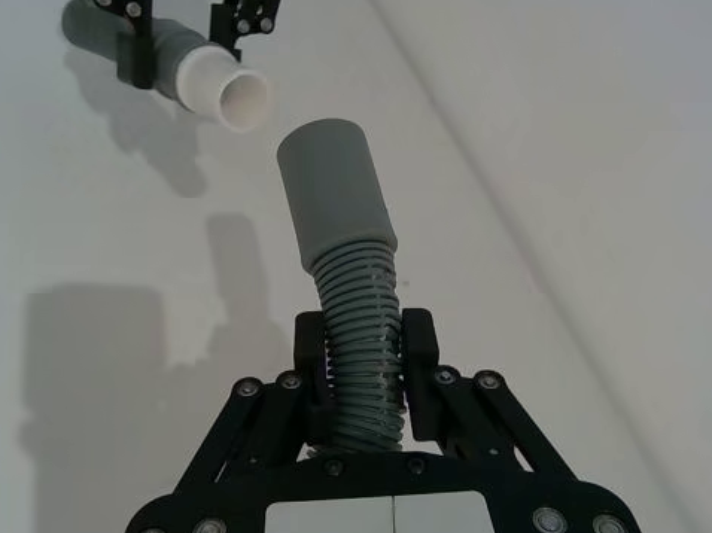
Q1. Report the depth value at pixel (541, 210). Answer in millimetres.
A1. 474 millimeters

Q2. What is the depth value of pixel (650, 116)? Answer in millimetres.
A2. 418 millimeters

Q3. Along the viewing direction, how far away is pixel (78, 292)? Answer in millimetres.
A3. 250 millimeters

Q4. What's the camera's distance to pixel (146, 316)? Answer in millimetres.
A4. 260 millimeters

Q5. Need to know the nearer one: pixel (343, 366) or pixel (478, 475).
A5. Pixel (478, 475)

Q6. Let me know the depth of pixel (143, 61). Answer in millimetres.
A6. 203 millimeters

